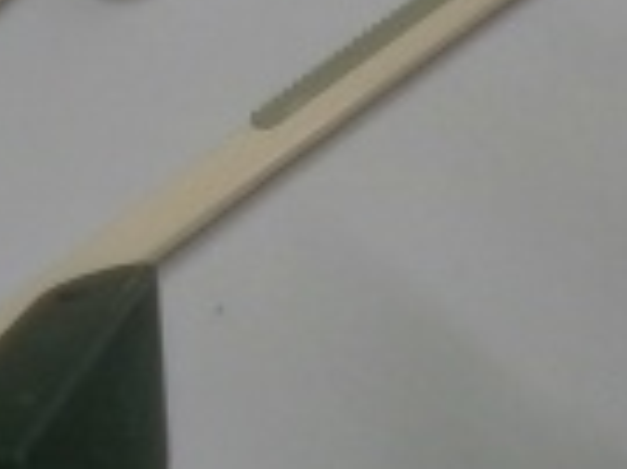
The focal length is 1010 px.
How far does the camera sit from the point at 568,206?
6.84 inches

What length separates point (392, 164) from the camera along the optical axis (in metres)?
0.183

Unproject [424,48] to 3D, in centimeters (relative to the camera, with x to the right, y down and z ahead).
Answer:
(2.2, -3.5, 19.3)

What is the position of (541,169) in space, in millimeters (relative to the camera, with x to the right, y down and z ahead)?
(41, -12, 178)

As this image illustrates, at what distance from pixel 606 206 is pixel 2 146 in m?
0.114

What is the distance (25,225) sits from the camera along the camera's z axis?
0.619ft

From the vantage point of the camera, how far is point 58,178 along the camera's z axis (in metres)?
0.193

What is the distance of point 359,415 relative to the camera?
0.530 ft

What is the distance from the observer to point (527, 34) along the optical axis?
0.193m

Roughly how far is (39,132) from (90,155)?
1.3cm

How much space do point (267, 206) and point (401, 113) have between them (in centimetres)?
3.1

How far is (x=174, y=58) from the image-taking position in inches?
8.00

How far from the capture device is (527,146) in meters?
0.181

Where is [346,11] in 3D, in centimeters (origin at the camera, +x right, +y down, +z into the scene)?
(0.7, -4.4, 20.2)

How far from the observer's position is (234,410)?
165 mm
